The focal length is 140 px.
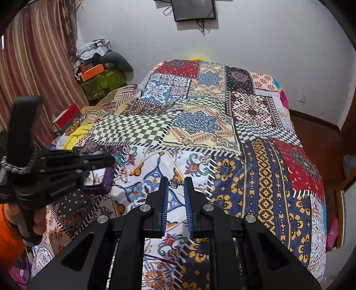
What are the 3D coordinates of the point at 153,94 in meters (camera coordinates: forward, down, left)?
(0.581, -0.240, 0.092)

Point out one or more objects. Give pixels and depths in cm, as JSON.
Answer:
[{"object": "small silver charm", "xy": [174, 183], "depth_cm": 24.3}]

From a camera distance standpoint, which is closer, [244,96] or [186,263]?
[186,263]

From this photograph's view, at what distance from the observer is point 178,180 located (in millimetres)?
243

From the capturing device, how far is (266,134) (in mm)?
337

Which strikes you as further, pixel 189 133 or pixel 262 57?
pixel 262 57

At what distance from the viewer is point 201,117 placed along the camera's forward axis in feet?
1.27

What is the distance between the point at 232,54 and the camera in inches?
41.01

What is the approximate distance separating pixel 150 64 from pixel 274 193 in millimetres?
1717

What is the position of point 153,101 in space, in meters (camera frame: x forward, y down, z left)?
(0.569, -0.198, 0.086)

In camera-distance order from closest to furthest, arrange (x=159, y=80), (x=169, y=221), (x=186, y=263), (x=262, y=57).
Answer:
(x=186, y=263), (x=169, y=221), (x=159, y=80), (x=262, y=57)

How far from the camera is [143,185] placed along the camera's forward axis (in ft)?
0.84

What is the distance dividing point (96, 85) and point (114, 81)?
24.0 cm

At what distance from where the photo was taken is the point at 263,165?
0.643 feet

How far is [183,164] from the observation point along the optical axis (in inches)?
10.01

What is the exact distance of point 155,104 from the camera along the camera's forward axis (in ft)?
1.86

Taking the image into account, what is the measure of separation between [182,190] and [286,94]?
63.90 inches

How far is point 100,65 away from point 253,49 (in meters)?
1.62
